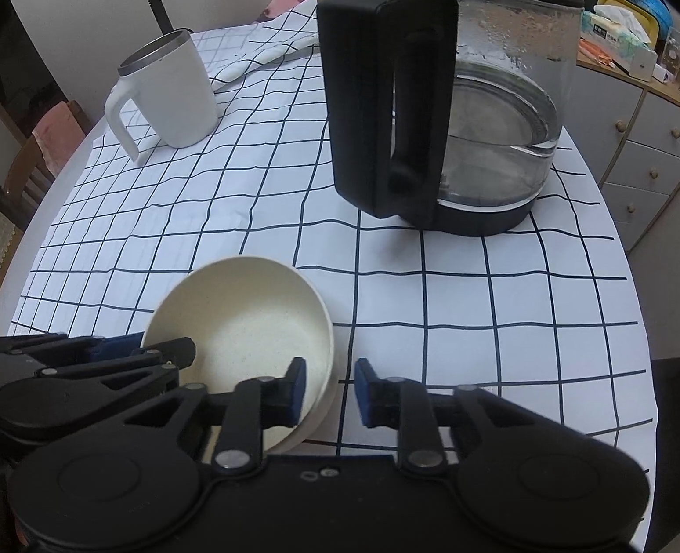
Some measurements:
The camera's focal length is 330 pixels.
the bowl near (x=250, y=323) vs pixel (x=248, y=467) farther: The bowl near (x=250, y=323).
more distant: pixel (x=148, y=233) or pixel (x=477, y=381): Pixel (x=148, y=233).
sensor-to-pixel (x=370, y=197) distance: 0.15 metres.
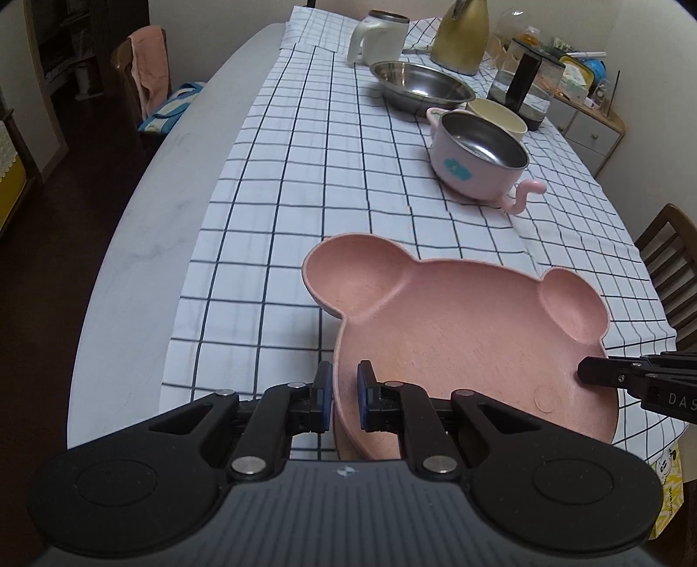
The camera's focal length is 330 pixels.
the checked tablecloth near (x=330, y=183) vs the white jug near (x=376, y=37) farther: The white jug.
more distant: the wide steel bowl near (x=420, y=85) or the pink cloth near (x=147, y=73): The pink cloth.
sensor-to-pixel (x=450, y=55) distance: 0.65 metres.
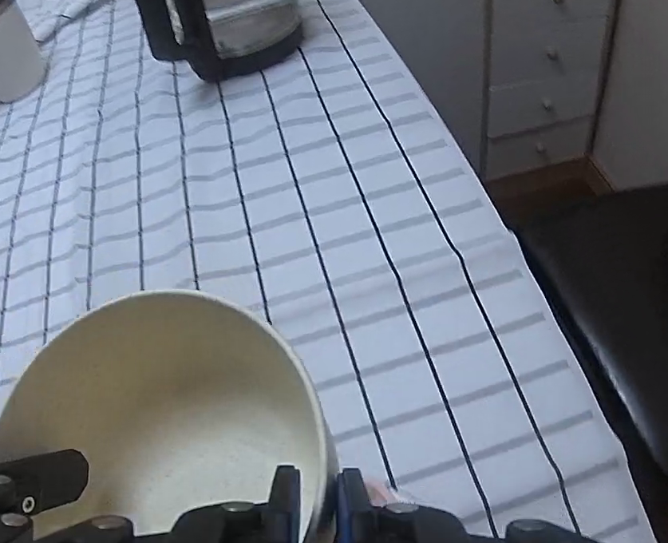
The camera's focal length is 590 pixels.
pixel (x=319, y=164) vs the bowl near (x=163, y=412) farther: Pixel (x=319, y=164).
more distant: pixel (x=334, y=325) or pixel (x=506, y=188): Pixel (x=506, y=188).
sensor-to-pixel (x=95, y=426) distance: 0.18 metres.
